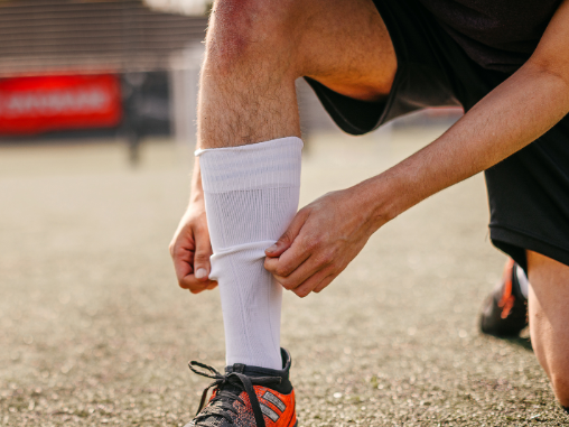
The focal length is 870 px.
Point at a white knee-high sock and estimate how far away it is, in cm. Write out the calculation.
Position in the image: (245, 238)
Endpoints: (248, 363), (254, 144)
Size in the image = sqrt((254 - 248)**2 + (363 - 144)**2) = 219 px
Real size ~ 29.2 cm
Distance = focal length * real size / size in the image = 870 * 29.2 / 219 = 116.0 cm
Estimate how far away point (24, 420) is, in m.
1.314
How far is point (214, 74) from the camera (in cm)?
115.8
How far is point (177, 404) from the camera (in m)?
1.358
